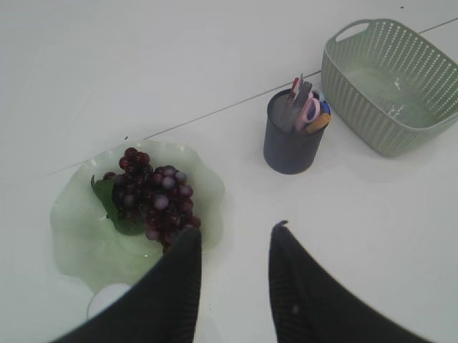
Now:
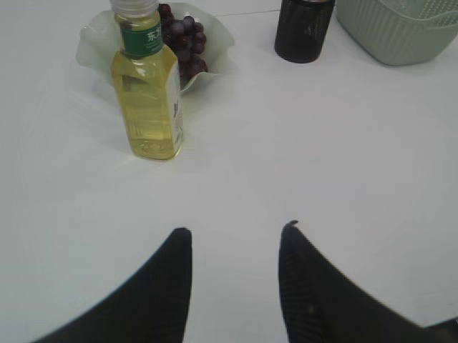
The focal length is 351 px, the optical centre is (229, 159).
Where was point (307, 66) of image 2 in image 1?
[302, 174]
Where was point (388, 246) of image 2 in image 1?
out of view
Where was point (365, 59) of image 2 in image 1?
[362, 151]
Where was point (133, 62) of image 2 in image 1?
out of view
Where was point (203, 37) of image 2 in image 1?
[189, 190]
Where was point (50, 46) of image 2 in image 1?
[17, 217]
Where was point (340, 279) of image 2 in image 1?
on the gripper
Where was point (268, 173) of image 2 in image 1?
out of view
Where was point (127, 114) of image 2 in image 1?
out of view
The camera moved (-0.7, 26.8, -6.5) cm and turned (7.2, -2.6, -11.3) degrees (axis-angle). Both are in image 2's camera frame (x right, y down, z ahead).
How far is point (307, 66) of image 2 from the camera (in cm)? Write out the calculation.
In image 1: (302, 174)
Lens distortion: small
With the camera's turn undone = (302, 174) rotated by (-7.2, 2.6, 11.3) degrees = (311, 235)
Shift in y = 235 − 66 = 169 px
Pixels from centre = 235 − 159 = 76 px
Depth = (focal length × move down − pixels from centre × move ahead) / shift = (351 × 26.8 − 76 × (-6.5)) / 169 = (9406.8 − (-494)) / 169 = 9900.8 / 169 = 58.6 cm
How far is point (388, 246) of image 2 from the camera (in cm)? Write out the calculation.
In image 1: out of view, so can't triangulate
Estimated depth ≈ 38.5 cm
